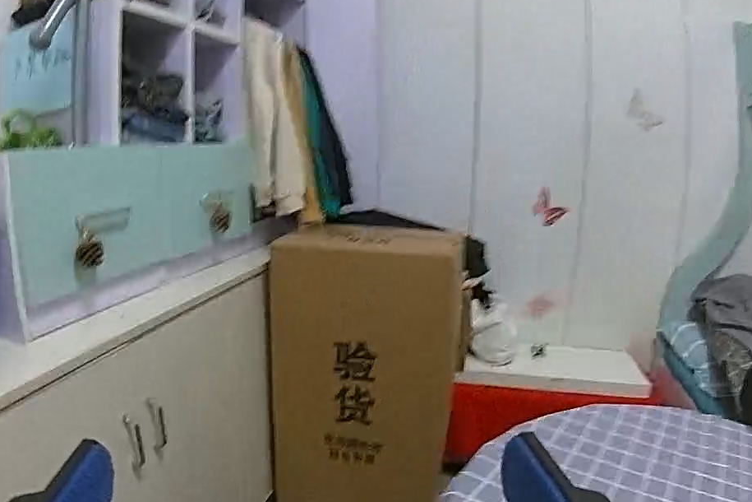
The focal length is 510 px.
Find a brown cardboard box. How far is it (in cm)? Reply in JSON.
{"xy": [362, 304], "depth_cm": 114.5}
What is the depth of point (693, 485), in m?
0.425
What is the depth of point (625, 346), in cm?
159.5
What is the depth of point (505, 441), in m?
0.566
